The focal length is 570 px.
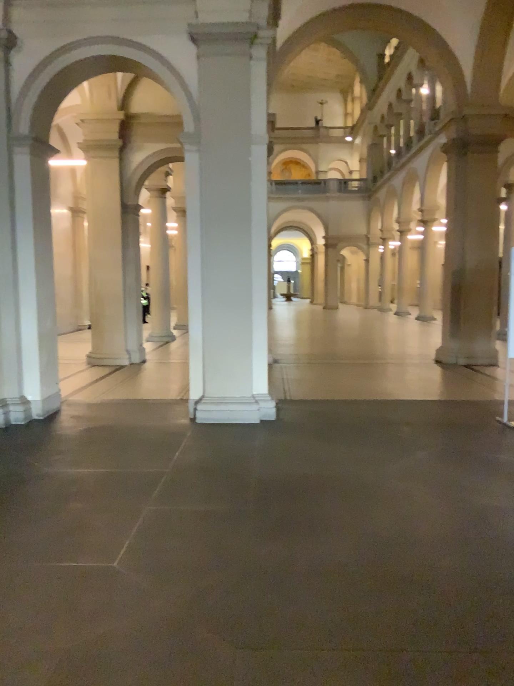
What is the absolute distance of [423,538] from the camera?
11.1 ft

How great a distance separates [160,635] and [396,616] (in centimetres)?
108

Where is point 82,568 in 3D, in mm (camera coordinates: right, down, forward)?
(-936, 1258, 3064)

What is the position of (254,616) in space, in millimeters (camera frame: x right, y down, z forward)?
(-7, 1296, 2615)

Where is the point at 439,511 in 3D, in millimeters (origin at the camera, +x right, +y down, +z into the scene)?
(1224, 1178, 3785)

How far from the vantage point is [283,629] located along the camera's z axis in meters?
2.52

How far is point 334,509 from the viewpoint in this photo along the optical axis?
3.84 metres

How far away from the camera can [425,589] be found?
2842mm

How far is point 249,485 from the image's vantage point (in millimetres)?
4320

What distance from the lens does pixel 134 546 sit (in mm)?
3312

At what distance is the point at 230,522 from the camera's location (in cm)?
364

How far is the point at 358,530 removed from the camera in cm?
351

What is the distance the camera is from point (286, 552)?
127 inches

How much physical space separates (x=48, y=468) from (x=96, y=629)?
2362mm
